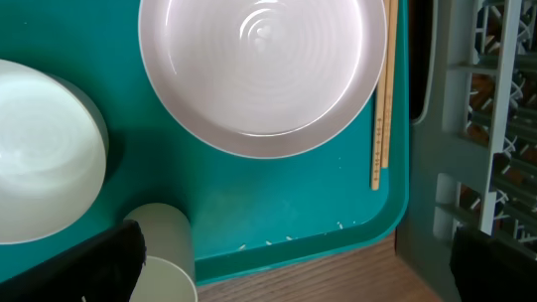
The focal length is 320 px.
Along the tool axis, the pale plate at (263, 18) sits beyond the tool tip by 0.193 meters.
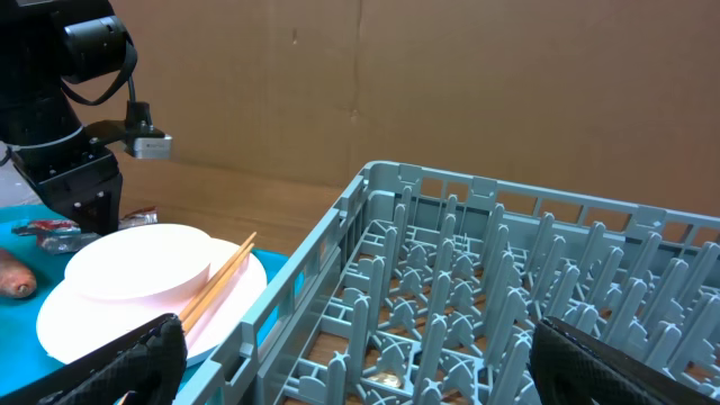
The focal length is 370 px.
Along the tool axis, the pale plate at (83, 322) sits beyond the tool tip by 0.157 meters.
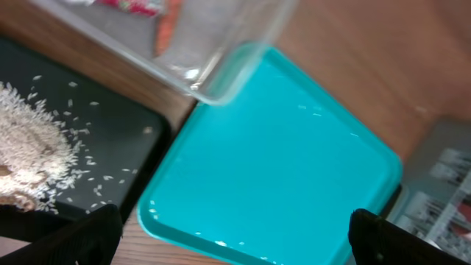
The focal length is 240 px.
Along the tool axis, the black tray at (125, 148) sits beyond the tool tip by 0.186 meters.
